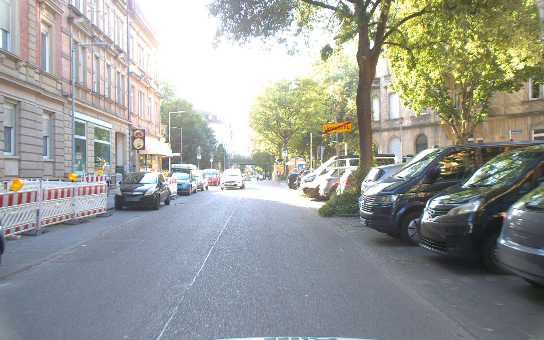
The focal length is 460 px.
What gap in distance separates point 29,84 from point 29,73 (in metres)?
0.68

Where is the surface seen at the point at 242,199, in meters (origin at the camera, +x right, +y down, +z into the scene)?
(-1.73, 1.54, 22.94)

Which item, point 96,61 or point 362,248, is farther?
point 96,61

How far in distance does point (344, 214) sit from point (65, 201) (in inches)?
323

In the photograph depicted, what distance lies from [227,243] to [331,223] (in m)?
4.39

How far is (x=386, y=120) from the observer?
40490 millimetres

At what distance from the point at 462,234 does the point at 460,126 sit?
30611 millimetres

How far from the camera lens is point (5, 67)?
1670 centimetres

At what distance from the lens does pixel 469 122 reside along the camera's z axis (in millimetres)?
30445

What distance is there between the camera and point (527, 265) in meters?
5.01

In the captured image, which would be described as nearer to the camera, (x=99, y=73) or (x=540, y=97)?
(x=99, y=73)

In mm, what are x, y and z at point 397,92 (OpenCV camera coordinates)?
(8781, -5163, 33259)

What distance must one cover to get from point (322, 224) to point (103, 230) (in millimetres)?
5973

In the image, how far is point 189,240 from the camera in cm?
1006

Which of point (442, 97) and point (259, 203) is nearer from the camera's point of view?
point (259, 203)

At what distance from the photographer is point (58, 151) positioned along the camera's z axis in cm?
2116

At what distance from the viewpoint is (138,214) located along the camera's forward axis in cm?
1656

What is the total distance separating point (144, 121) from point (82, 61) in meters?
12.4

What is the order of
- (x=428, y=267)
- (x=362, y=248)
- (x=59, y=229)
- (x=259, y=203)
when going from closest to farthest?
1. (x=428, y=267)
2. (x=362, y=248)
3. (x=59, y=229)
4. (x=259, y=203)

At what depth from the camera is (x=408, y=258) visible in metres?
7.97

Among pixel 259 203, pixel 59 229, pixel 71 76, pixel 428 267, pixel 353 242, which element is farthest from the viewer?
pixel 71 76

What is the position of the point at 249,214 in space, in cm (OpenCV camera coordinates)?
(-94, 155, 1581)

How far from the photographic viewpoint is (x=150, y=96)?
39441 mm
